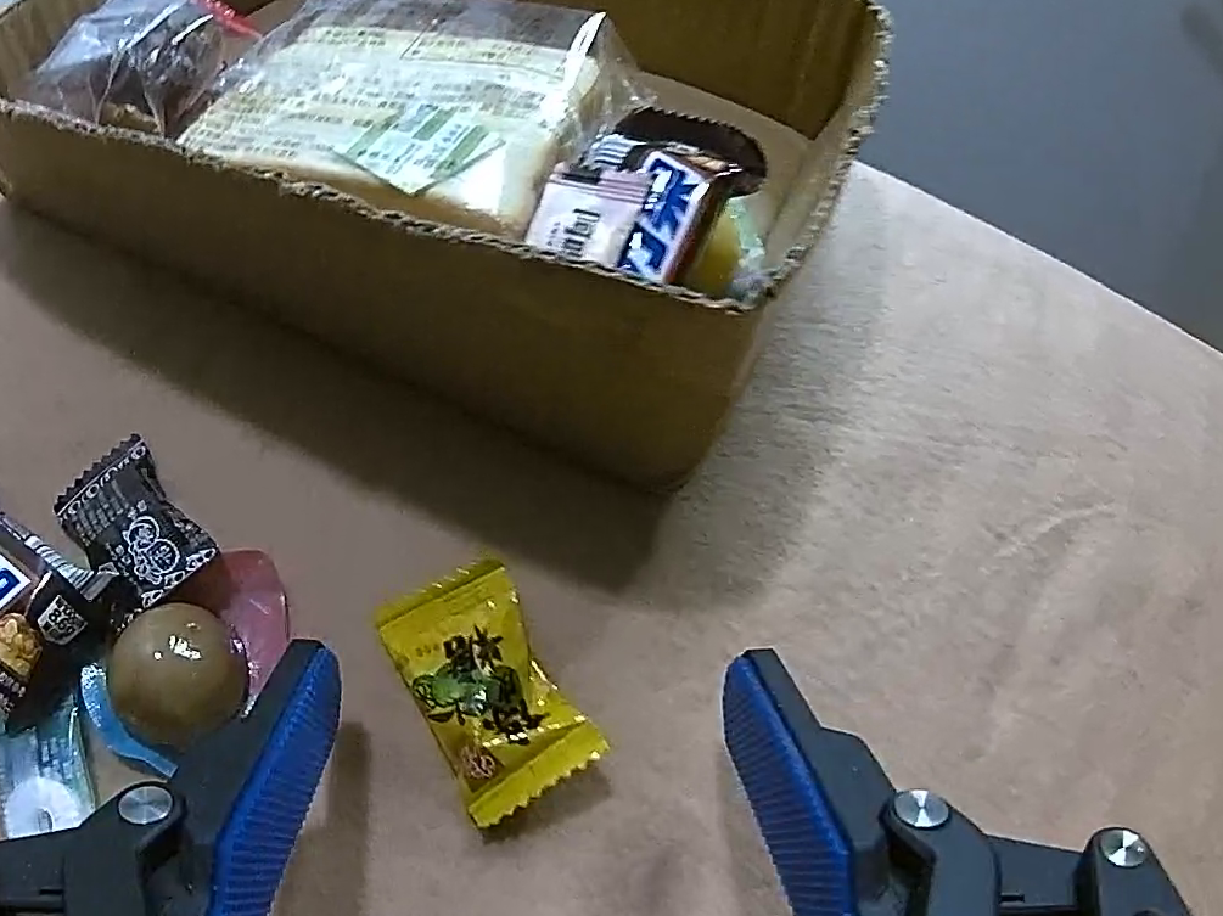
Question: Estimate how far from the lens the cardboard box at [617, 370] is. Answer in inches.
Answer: 4.9 inches.

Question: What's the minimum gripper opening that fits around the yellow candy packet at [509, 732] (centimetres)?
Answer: 2.3 centimetres.

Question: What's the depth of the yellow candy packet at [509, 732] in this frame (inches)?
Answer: 4.8 inches.

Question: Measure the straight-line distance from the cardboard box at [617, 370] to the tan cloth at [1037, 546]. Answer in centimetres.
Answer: 12.4 centimetres.

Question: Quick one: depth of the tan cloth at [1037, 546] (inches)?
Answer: 6.2 inches.

